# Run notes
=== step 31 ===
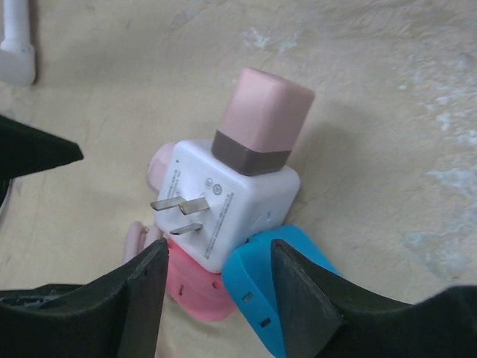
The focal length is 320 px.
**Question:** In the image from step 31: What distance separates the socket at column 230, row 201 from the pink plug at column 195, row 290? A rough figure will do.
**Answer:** 5 centimeters

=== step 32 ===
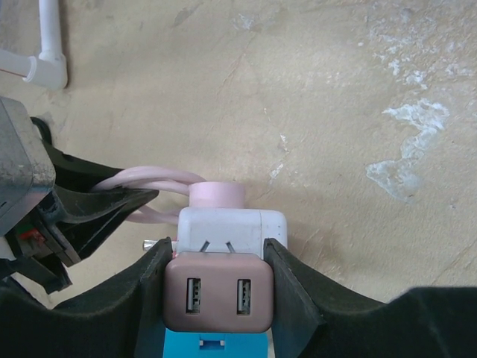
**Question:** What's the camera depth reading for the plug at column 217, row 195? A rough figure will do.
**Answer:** 18 centimeters

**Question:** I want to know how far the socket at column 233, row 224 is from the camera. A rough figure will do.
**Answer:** 16 centimeters

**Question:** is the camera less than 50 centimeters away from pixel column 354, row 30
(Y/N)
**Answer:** Y

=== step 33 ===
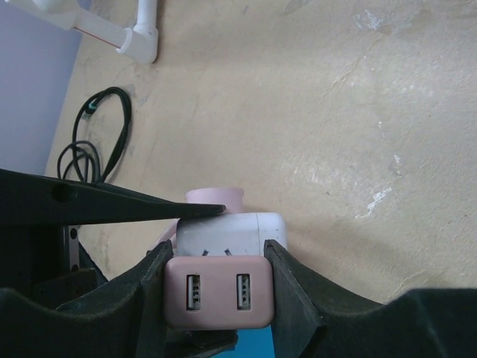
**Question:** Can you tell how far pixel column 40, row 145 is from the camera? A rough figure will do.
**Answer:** 68 centimeters

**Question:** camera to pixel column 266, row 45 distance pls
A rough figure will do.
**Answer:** 31 centimeters

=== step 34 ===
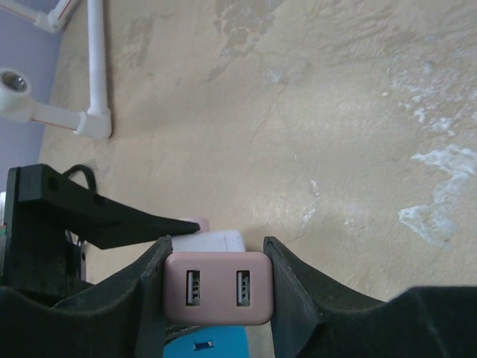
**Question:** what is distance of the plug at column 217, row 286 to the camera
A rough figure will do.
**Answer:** 11 centimeters

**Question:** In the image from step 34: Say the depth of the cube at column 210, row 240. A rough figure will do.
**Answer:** 23 centimeters

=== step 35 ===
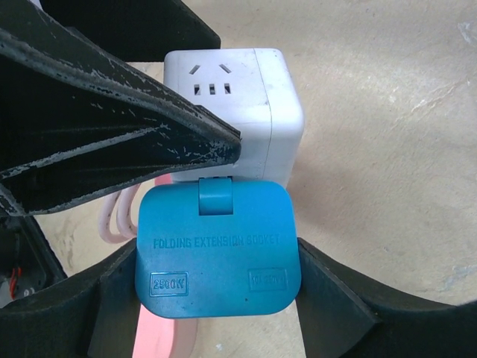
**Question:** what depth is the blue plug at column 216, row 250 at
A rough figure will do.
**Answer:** 13 centimeters

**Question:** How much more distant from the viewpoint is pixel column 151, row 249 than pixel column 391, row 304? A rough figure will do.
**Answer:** 6 centimeters

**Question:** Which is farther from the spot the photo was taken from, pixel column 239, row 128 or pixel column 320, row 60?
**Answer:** pixel column 320, row 60

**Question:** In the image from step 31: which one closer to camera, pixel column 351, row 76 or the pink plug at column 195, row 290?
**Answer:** the pink plug at column 195, row 290

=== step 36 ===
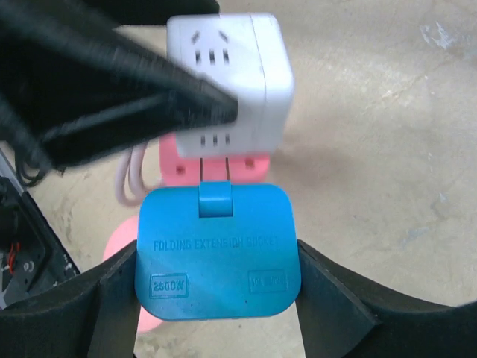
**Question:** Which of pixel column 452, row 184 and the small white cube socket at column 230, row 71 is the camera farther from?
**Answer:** pixel column 452, row 184

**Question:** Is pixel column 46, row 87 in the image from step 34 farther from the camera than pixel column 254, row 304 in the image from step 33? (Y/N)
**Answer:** Y

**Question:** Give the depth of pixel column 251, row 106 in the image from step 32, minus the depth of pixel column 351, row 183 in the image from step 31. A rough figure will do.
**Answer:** 7 centimeters

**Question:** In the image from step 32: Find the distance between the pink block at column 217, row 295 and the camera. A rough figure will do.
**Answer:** 11 centimeters

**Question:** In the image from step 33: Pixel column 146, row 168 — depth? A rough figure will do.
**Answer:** 41 centimeters

